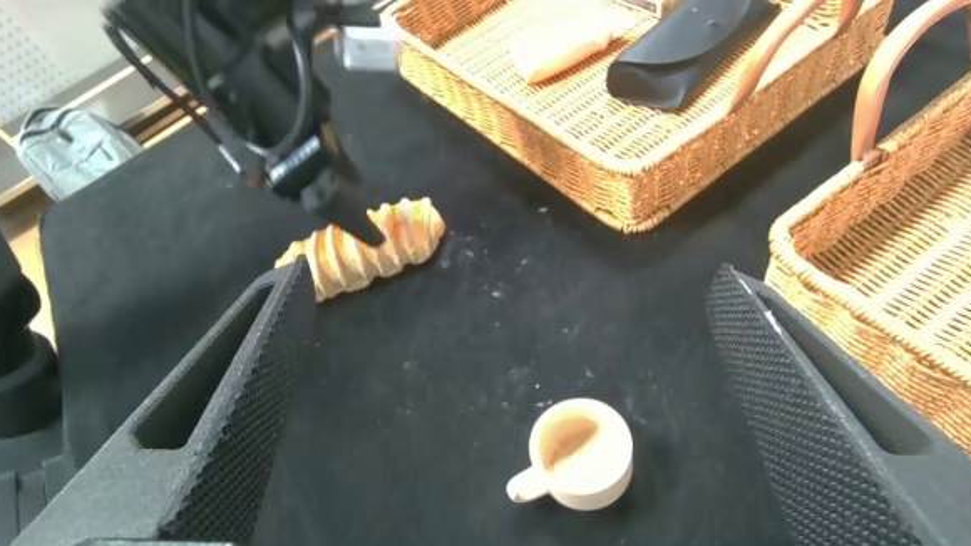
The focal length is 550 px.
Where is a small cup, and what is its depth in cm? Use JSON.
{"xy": [576, 486], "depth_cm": 28.9}
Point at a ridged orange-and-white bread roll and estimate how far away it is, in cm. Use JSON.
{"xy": [349, 262], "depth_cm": 44.6}
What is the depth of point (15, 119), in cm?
223.3
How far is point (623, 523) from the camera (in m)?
0.31
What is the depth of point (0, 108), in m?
2.19
